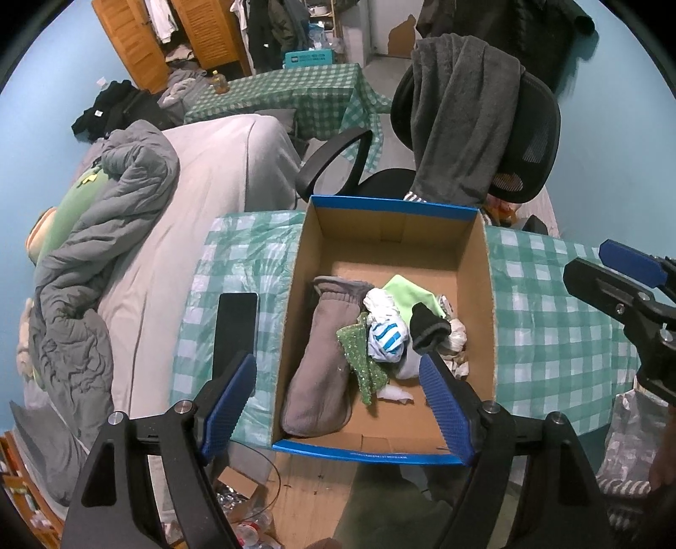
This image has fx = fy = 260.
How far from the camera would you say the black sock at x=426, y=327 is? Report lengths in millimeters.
280mm
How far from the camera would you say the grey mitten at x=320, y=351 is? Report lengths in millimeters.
277mm
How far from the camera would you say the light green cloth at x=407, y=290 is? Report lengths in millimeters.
363mm
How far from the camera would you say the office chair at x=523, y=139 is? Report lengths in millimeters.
429mm
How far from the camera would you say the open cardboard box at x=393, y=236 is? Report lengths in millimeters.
385mm
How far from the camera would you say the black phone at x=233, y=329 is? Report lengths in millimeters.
380mm
